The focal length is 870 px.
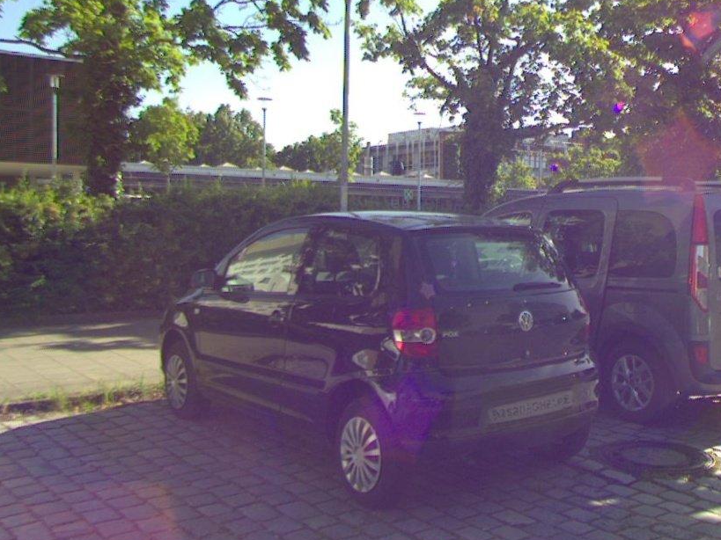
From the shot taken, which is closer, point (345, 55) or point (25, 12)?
point (25, 12)

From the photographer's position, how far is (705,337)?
6.05 meters

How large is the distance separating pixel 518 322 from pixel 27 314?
7.93m

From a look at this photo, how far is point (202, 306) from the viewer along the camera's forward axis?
654 cm

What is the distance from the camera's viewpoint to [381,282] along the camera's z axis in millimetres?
4849

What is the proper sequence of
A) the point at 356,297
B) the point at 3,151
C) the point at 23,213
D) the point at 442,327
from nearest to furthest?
the point at 442,327 → the point at 356,297 → the point at 23,213 → the point at 3,151

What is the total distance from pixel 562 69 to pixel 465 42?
8.81 ft

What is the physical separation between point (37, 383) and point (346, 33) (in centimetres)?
736

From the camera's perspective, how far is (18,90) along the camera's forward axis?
132ft

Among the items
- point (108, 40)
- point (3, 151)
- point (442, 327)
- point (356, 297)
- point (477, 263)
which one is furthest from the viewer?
point (3, 151)

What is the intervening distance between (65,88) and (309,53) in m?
3.49

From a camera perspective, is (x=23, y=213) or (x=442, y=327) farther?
(x=23, y=213)

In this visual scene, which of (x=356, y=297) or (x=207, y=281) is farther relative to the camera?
(x=207, y=281)

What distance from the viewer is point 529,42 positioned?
14.9 m

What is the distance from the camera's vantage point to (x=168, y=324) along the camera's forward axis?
692 cm

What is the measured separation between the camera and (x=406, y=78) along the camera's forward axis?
18.1 metres

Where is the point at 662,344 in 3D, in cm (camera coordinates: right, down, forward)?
(224, 54, 627)

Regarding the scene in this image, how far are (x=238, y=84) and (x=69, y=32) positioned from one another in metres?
3.60

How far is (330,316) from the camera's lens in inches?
201

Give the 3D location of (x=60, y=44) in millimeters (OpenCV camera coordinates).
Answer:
(-4533, -3352, 14005)

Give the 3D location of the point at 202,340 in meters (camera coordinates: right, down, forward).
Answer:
(-1.12, 0.48, 6.57)

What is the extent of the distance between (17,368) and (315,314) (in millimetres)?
4109

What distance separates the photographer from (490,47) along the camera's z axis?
1756cm
